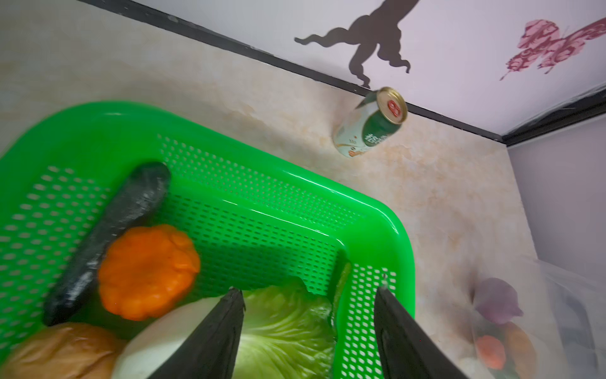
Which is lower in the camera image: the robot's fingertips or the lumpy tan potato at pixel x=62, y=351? The lumpy tan potato at pixel x=62, y=351
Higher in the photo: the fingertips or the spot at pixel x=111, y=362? The fingertips
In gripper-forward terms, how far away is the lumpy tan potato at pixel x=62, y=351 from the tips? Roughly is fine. 3 centimetres
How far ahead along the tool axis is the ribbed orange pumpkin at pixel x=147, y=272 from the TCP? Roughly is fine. 7 centimetres
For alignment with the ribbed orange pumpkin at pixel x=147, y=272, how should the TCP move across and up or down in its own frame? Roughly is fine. 14 centimetres to the left / 6 centimetres down
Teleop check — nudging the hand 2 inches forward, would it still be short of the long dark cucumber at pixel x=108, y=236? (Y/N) Y
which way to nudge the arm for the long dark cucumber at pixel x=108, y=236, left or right Left
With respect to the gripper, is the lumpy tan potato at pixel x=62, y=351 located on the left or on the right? Left
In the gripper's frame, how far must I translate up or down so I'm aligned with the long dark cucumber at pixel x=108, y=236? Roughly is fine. 5 centimetres down
